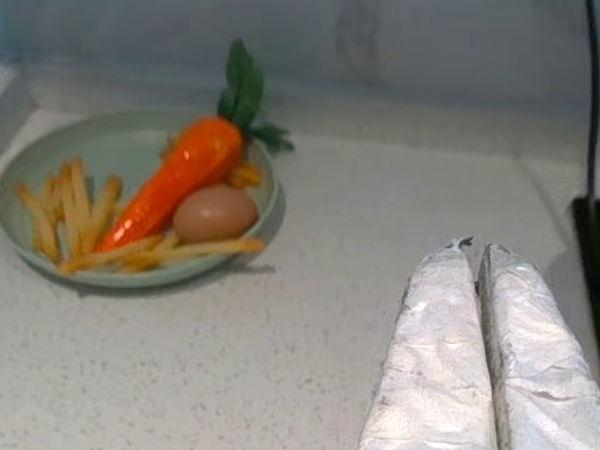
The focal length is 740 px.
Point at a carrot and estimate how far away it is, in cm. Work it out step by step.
Location: (203, 154)
Edges: (108, 250), (233, 125)
Size in pixels = √((233 - 108)² + (250 - 125)²) = 177 px
Physical size ≈ 13.4 cm
Distance from the camera = focal length · physical size / size in pixels = 740 · 13.4 / 177 = 56.0 cm
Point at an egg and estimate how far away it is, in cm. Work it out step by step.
Location: (218, 211)
Edges: (173, 218), (256, 208)
Size in pixels = √((256 - 173)² + (218 - 208)²) = 84 px
Physical size ≈ 5.6 cm
Distance from the camera = focal length · physical size / size in pixels = 740 · 5.6 / 84 = 49.3 cm
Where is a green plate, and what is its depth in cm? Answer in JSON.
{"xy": [116, 140], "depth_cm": 59.7}
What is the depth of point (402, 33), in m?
0.598
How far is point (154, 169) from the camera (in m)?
0.587
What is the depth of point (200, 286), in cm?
51.1
